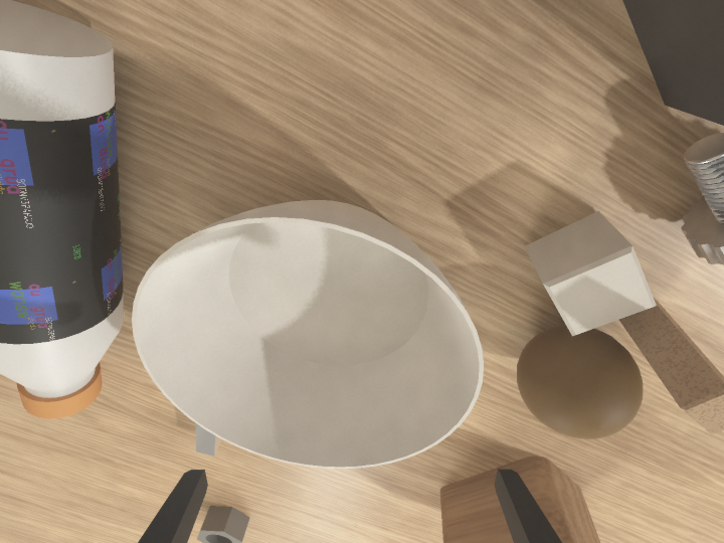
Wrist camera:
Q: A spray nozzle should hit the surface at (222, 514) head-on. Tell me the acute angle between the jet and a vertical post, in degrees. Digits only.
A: 90
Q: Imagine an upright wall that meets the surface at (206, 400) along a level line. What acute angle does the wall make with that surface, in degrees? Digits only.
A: 14
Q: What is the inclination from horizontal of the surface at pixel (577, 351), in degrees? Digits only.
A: 77
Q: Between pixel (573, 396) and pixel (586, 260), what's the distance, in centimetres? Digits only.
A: 4.8
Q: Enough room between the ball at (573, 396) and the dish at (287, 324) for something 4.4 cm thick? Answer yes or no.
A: no
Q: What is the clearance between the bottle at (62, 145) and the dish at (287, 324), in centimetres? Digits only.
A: 2.4
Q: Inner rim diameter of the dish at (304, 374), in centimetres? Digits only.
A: 11.1
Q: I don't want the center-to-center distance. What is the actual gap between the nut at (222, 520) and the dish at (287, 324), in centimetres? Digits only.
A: 17.3
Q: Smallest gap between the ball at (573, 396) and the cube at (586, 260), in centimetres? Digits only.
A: 0.6
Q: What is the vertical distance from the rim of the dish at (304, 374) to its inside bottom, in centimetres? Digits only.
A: 4.2
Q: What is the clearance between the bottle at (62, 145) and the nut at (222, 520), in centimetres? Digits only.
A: 16.0
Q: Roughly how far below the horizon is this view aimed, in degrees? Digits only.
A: 56
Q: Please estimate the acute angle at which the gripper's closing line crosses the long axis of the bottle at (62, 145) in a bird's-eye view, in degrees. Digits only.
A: 72
